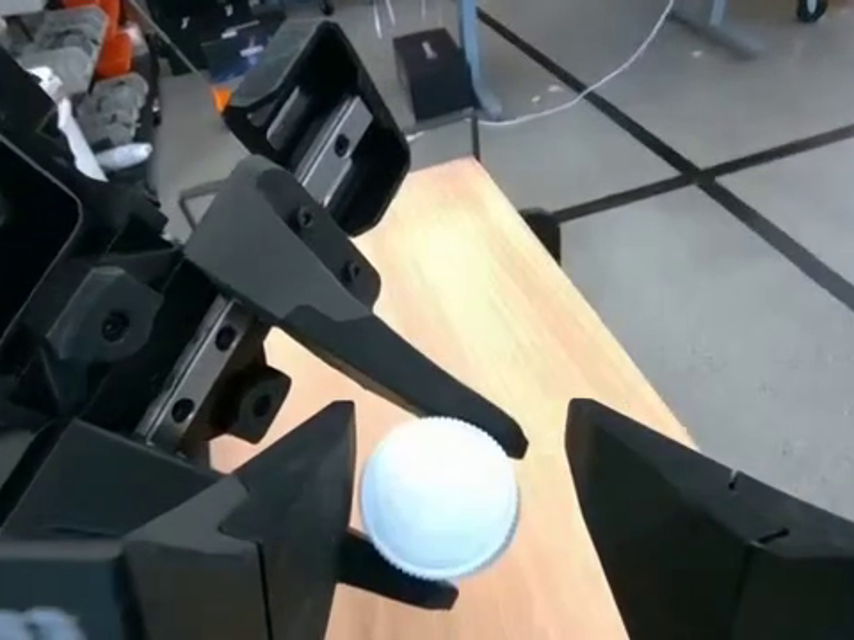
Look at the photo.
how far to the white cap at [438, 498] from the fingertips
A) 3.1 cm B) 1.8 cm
B
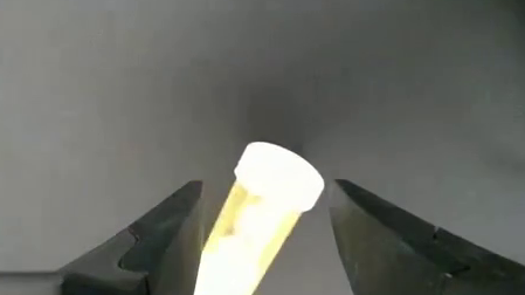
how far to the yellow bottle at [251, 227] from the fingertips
1.4 cm
